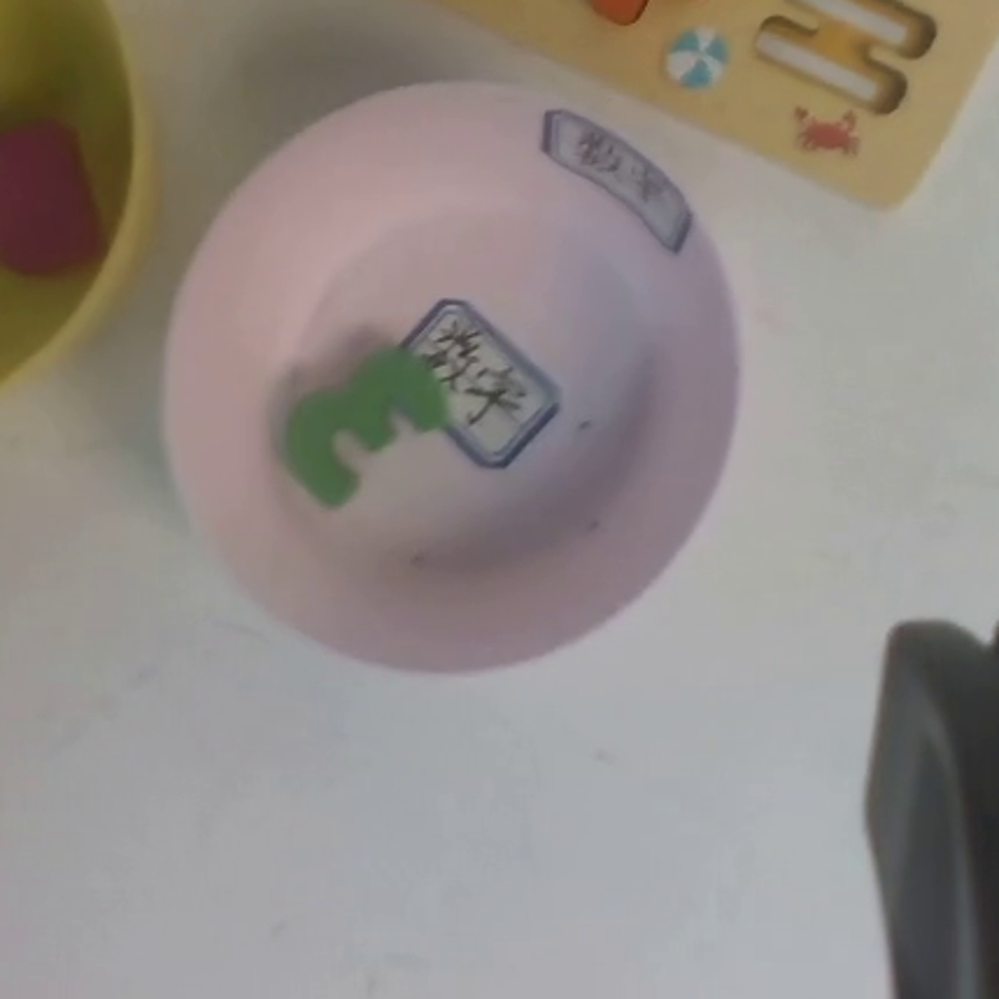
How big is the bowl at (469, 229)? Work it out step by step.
Real size ≈ 12.1 cm
Opposite edges: (320, 641), (582, 116)
Size in pixels = sqrt((582 - 320)^2 + (641 - 116)^2) = 587 px
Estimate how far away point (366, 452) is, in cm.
32.9
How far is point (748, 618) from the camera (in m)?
0.32
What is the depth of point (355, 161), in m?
0.30
